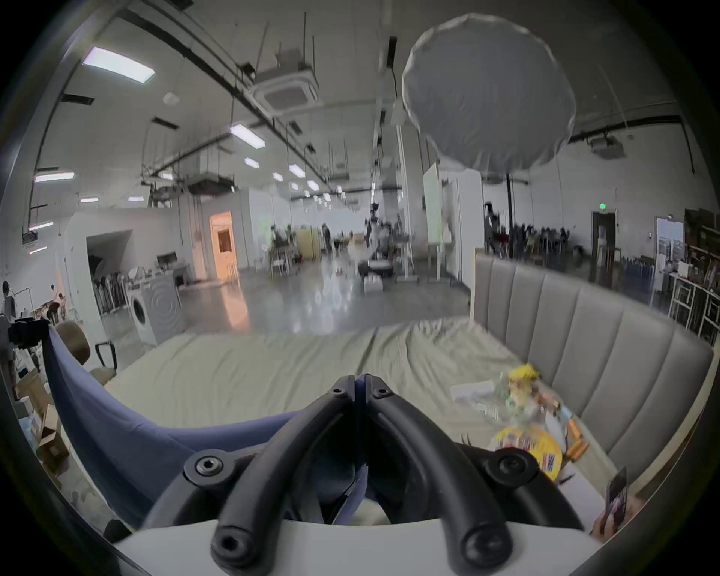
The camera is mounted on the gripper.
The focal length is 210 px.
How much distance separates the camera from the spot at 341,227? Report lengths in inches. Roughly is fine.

308 in.

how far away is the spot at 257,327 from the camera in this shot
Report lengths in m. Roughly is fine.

2.47 m.

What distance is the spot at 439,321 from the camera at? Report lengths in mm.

1095 mm.

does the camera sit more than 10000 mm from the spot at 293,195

No.

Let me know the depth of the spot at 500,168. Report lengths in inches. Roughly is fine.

33 in.

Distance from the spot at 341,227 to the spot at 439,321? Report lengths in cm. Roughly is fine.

727 cm.

